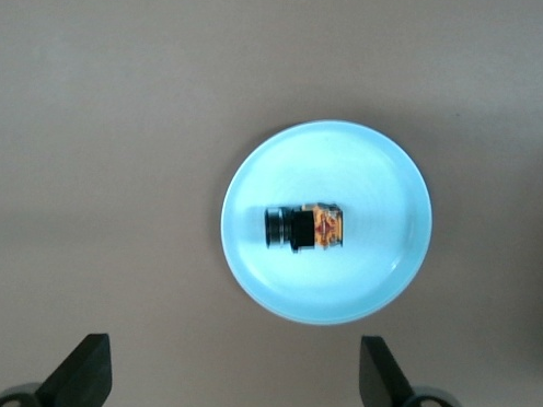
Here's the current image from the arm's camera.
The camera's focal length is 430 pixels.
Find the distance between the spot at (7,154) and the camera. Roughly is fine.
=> ~0.37m
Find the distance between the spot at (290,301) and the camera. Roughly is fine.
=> ~0.40m
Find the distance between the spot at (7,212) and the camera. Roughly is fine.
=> ~0.38m
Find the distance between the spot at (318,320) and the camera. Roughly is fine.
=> ~0.40m
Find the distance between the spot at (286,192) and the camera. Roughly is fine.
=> ~0.38m
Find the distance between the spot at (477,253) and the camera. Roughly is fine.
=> ~0.40m
